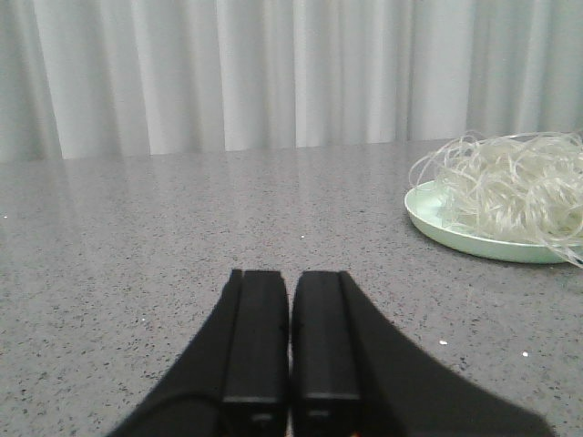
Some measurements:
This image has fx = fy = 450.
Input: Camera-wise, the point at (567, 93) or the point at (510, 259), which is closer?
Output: The point at (510, 259)
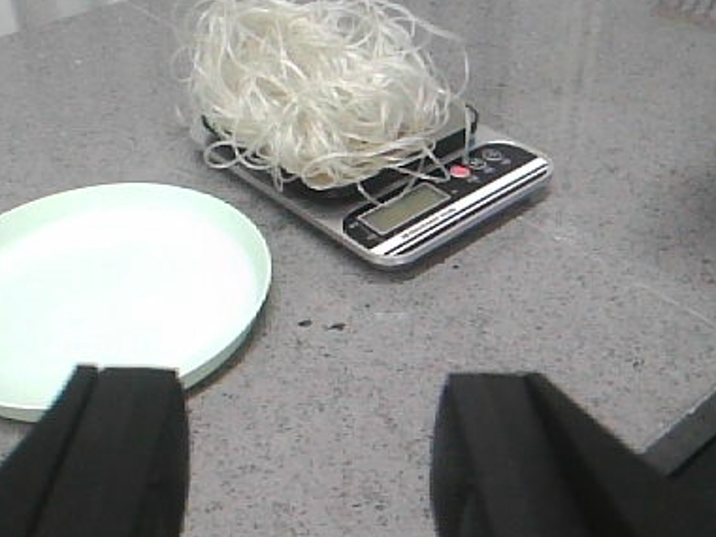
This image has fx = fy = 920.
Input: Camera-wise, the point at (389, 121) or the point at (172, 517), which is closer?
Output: The point at (172, 517)
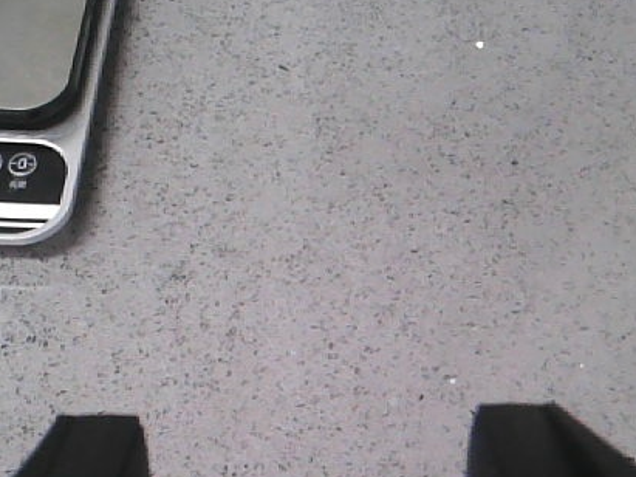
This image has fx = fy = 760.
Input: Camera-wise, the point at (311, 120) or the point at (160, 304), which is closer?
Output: The point at (160, 304)
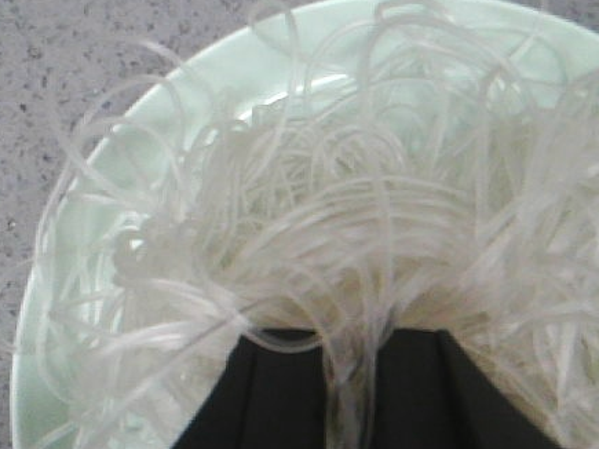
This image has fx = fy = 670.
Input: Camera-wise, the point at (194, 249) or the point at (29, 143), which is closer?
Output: The point at (194, 249)
